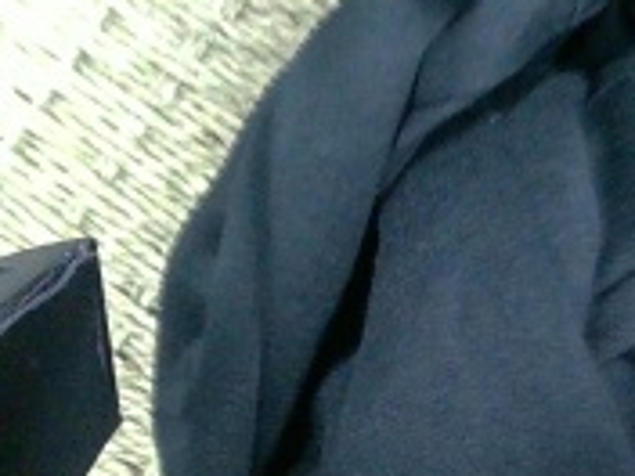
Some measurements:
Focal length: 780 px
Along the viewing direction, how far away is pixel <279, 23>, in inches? 7.6 in
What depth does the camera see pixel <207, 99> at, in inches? 7.6 in
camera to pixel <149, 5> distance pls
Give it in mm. 195 mm
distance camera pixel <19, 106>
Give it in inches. 7.8 in
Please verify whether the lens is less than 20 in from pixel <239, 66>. yes
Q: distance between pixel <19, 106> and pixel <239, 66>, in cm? 5.3 cm
